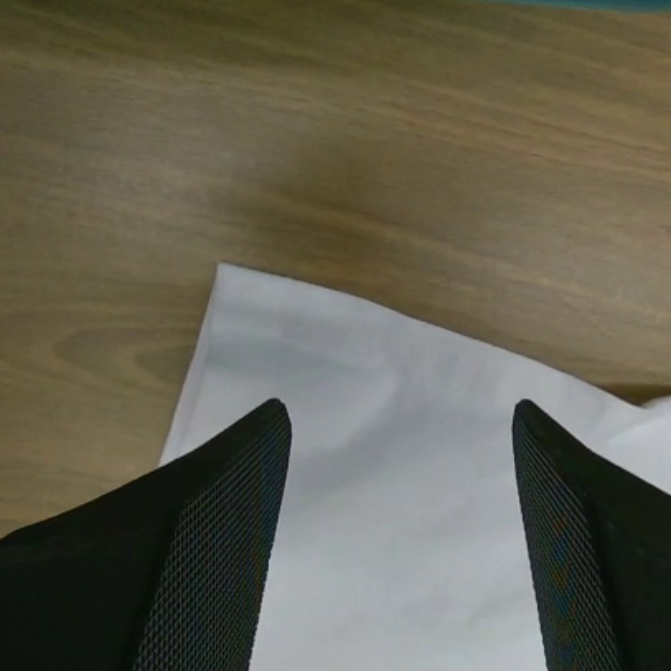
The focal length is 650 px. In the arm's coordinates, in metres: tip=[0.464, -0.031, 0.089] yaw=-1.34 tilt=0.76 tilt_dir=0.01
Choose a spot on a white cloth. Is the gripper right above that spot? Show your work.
White cloth: pixel (399, 615)
Where the gripper would land: (363, 365)
Offset right in the picture ≈ 0.012 m
Offset up in the picture ≈ -0.091 m
Picture right, in the arm's axes = (cos(yaw), sin(yaw)) = (cos(-1.34), sin(-1.34)) = (0.229, -0.973)
Picture up, in the arm's axes = (-sin(yaw), cos(yaw)) = (0.973, 0.229)
Move = offset right · picture right + offset up · picture up = 0.012 · (0.229, -0.973) + (-0.091) · (0.973, 0.229) = (-0.086, -0.033) m
Goal = tip + move = (0.464, -0.031) + (-0.086, -0.033) = (0.378, -0.064) m
Length of the move = √((-0.086)² + (-0.033)²) = 0.092 m
Lined up (within 0.02 m)? 0.092 ≥ 0.02, so no
